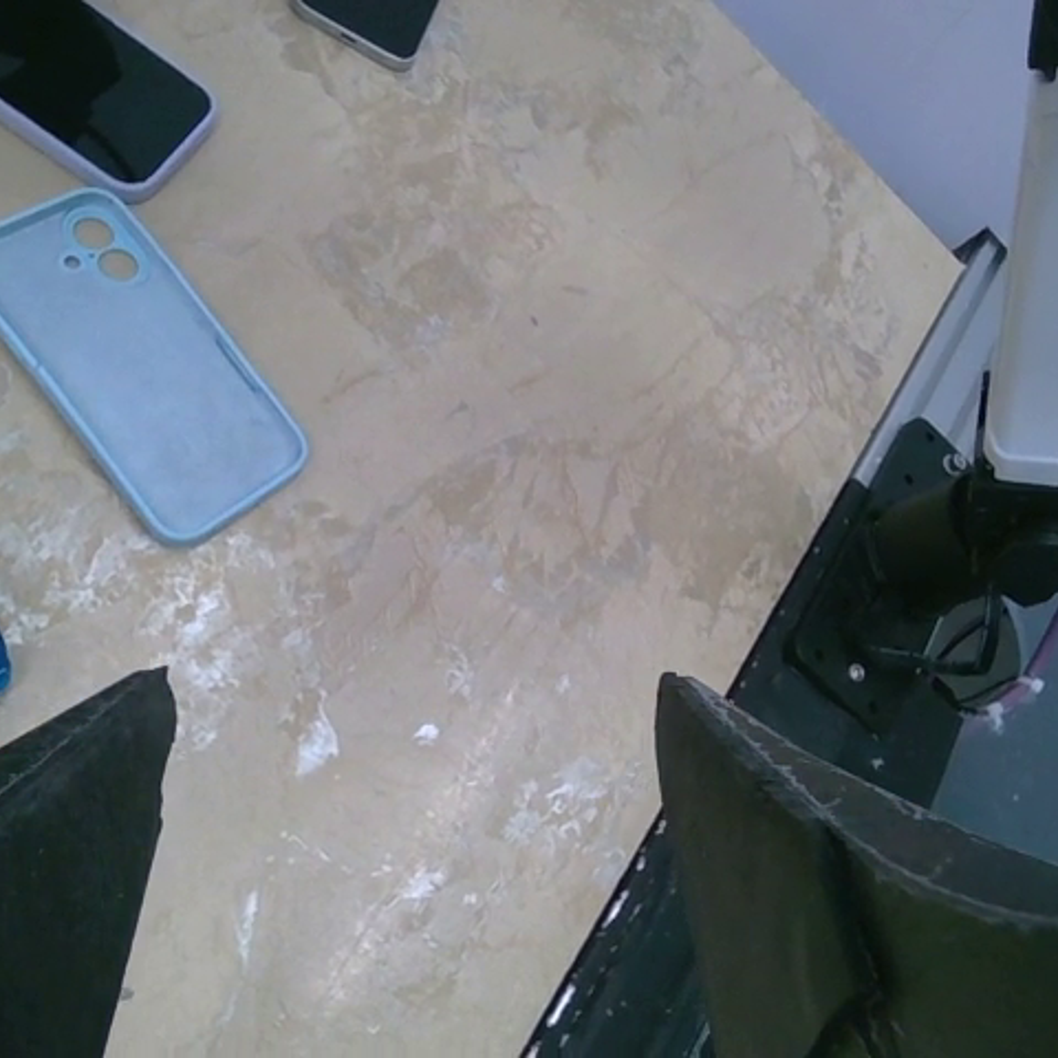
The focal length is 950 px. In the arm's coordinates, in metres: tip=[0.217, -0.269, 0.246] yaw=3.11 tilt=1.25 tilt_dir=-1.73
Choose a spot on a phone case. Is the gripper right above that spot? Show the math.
Phone case: pixel (135, 362)
Where the gripper would land: (200, 822)
Gap right in the image: about -0.048 m
Gap up in the image: about 0.180 m
Image right, in the arm's axes = (cos(yaw), sin(yaw)) = (cos(3.11), sin(3.11)) = (-1.000, 0.032)
Image up, in the arm's axes = (-sin(yaw), cos(yaw)) = (-0.032, -1.000)
Move = gap right * image right + gap up * image up = -0.048 * (-1.000, 0.032) + 0.180 * (-0.032, -1.000) = (0.042, -0.182) m
New position = tip + move = (0.217, -0.269) + (0.042, -0.182) = (0.259, -0.451) m
Length of the move = sqrt(0.042^2 + (-0.182)^2) = 0.187 m
Lined up (within 0.02 m)? 0.187 >= 0.02, so no
